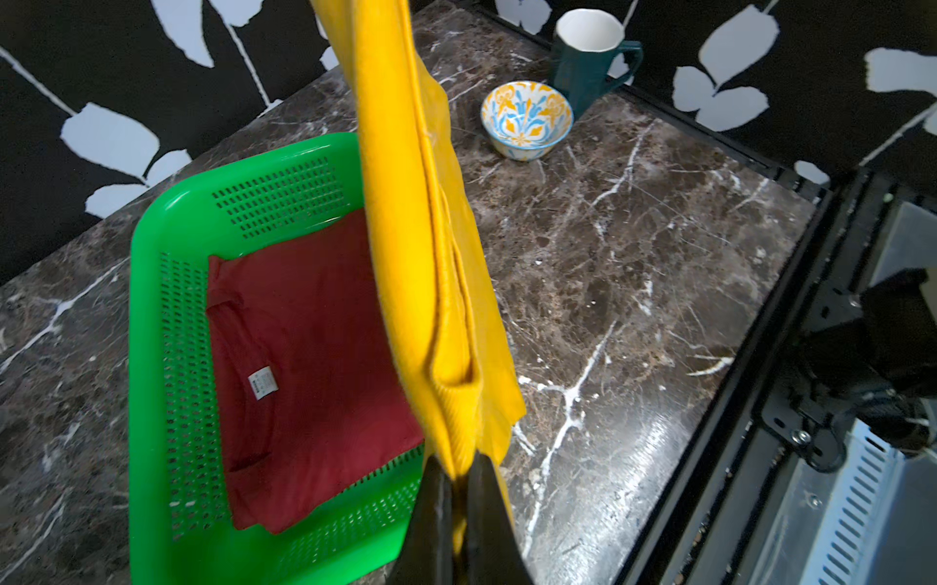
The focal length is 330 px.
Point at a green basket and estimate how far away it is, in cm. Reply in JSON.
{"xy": [271, 198], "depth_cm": 38.0}
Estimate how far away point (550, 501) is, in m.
0.32
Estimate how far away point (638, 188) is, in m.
0.46
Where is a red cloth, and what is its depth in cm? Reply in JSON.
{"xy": [294, 311], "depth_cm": 37.4}
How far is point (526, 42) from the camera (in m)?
0.61
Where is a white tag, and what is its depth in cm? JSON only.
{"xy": [261, 380], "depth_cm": 33.7}
